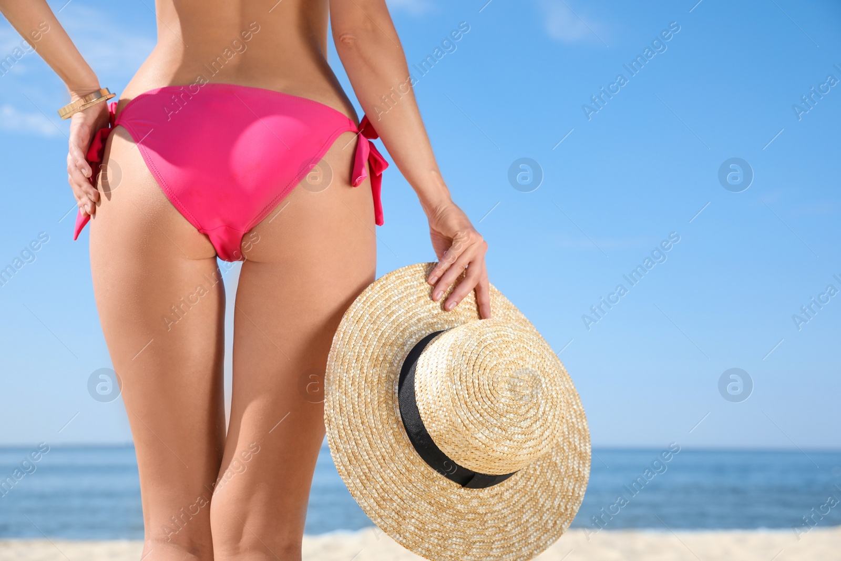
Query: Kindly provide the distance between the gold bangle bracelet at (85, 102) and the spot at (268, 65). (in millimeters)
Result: They're about 232 mm apart.
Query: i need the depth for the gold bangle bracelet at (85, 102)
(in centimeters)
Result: That's 100.0 cm.
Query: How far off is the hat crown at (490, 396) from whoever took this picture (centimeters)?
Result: Approximately 99.0 cm.
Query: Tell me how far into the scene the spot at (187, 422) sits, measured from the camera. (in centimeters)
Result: Approximately 91.6 cm.
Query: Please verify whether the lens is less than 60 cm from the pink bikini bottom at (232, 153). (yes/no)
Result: no
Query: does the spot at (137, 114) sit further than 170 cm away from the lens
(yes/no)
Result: no
